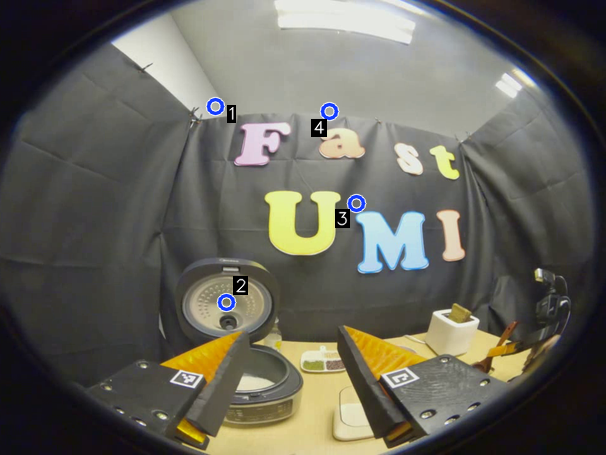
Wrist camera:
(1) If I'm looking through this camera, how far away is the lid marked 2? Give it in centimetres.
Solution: approx. 45.2cm
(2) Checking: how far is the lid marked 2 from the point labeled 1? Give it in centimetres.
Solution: approx. 314.8cm
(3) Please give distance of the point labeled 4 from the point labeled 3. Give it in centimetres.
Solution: approx. 247.9cm
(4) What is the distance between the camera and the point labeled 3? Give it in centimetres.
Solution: approx. 96.9cm
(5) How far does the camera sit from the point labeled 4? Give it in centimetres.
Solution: approx. 258.3cm
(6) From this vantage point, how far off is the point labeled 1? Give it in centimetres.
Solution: approx. 231.1cm
